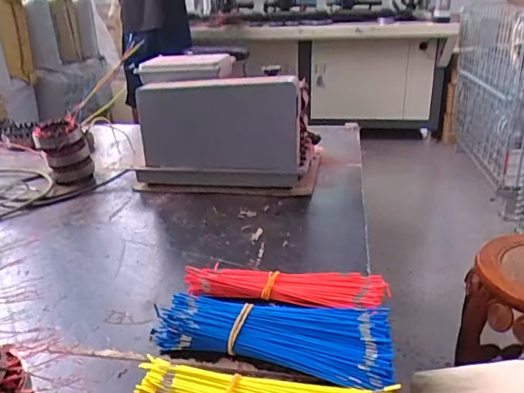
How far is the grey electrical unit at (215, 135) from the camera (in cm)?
91.3
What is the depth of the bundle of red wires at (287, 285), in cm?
59.4
